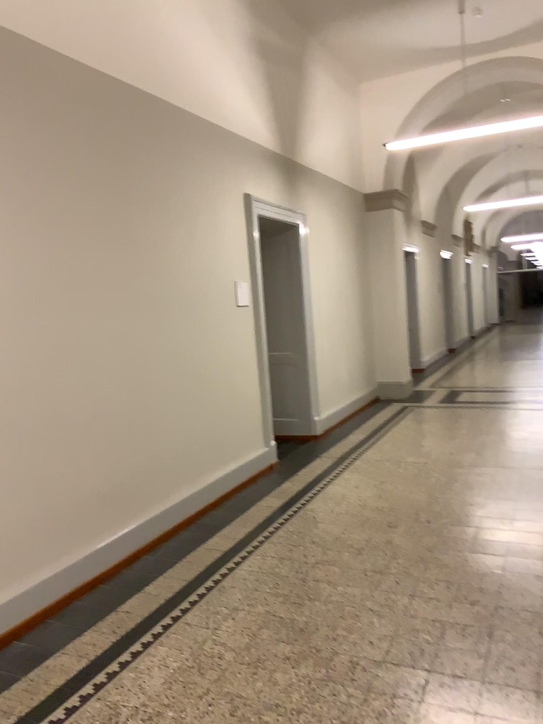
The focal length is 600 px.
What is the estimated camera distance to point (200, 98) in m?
4.84

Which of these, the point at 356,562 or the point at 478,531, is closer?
the point at 356,562

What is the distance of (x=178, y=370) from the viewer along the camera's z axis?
4398 millimetres

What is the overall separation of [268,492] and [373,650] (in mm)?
2279

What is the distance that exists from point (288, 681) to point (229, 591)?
2.65 feet

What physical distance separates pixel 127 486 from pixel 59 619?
986 millimetres

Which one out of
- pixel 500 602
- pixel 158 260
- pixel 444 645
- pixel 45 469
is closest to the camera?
pixel 444 645

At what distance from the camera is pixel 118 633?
2.81 metres

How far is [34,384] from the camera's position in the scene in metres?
3.15

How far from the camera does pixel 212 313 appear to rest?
4836mm

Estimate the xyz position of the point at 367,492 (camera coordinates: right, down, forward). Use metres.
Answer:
(0.74, 1.05, 4.57)

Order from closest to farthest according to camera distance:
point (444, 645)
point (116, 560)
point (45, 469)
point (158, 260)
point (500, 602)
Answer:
1. point (444, 645)
2. point (500, 602)
3. point (45, 469)
4. point (116, 560)
5. point (158, 260)

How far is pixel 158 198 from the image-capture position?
424 centimetres

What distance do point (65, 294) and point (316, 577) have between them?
210 centimetres

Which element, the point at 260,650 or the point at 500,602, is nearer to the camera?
the point at 260,650

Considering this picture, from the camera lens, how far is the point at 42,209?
3238 mm

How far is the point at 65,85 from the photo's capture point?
11.3ft

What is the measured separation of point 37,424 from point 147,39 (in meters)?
2.80

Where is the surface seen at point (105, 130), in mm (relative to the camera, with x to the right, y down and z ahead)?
(-1031, -1394, 3738)

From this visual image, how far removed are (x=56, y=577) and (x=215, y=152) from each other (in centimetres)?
345

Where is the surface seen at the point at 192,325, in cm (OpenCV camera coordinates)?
(-59, -22, 458)

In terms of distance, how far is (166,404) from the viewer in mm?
4258

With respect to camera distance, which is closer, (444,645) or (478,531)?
(444,645)
